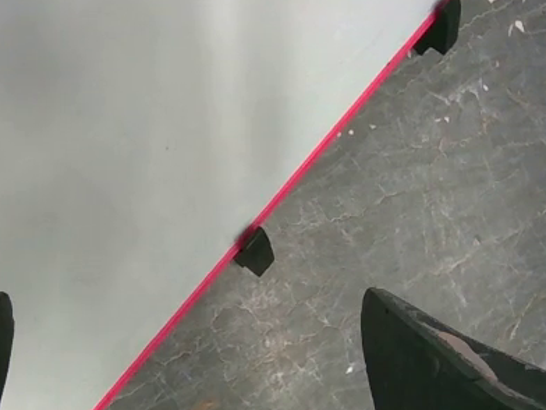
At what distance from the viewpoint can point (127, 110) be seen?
20.5 centimetres

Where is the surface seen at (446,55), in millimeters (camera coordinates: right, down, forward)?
(96, -84, 358)

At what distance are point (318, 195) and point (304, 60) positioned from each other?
9.1cm

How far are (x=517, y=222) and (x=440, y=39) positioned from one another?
12.4cm

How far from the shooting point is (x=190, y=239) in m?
0.260

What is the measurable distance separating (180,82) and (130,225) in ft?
0.189

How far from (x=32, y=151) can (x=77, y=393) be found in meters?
0.119

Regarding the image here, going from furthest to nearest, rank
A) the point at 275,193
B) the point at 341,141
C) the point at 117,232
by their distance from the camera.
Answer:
1. the point at 341,141
2. the point at 275,193
3. the point at 117,232

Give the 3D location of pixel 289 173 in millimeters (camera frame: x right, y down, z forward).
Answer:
(6, -15, 291)

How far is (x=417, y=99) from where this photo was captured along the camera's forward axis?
352 mm

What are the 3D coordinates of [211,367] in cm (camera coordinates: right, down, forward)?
(-3.3, 8.6, 31.4)

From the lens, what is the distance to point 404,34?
30.9 cm

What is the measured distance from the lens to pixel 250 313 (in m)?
0.321

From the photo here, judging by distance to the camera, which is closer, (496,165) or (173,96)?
(173,96)

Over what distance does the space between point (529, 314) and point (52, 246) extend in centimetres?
30.2

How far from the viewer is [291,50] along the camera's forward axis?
0.253m

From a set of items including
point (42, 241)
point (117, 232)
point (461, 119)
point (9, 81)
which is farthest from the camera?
point (461, 119)

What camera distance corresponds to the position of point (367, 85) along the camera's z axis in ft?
1.004

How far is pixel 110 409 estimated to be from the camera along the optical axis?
295mm

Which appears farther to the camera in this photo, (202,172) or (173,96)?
(202,172)

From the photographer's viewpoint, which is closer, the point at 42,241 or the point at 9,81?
the point at 9,81

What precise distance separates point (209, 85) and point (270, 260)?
10.8cm

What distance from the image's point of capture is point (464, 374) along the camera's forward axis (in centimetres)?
9.6
